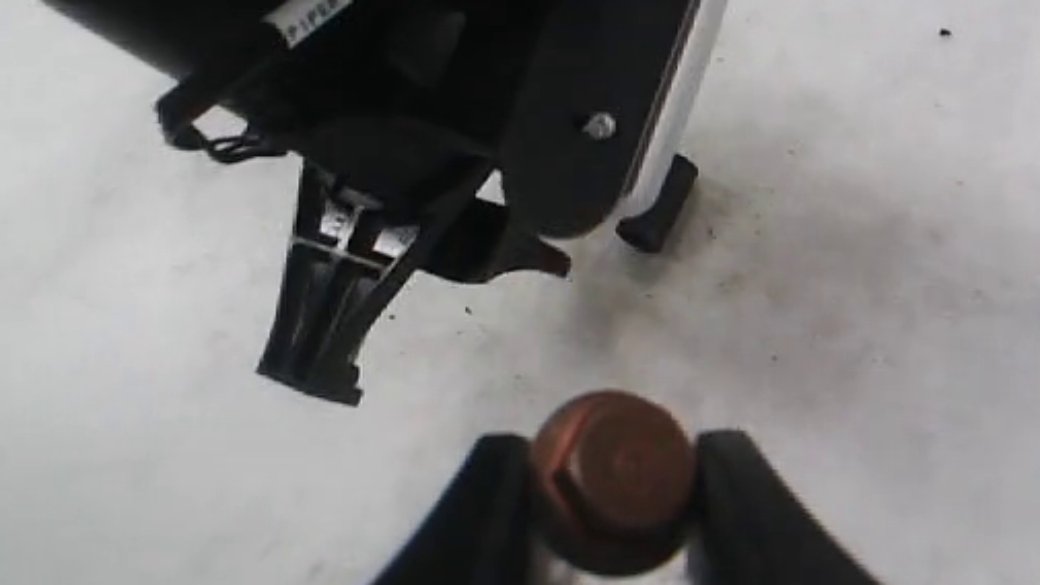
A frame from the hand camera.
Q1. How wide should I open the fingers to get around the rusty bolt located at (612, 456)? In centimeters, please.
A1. 1.7 centimeters

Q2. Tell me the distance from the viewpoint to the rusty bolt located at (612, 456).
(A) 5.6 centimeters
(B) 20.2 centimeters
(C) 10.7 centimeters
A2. (C)

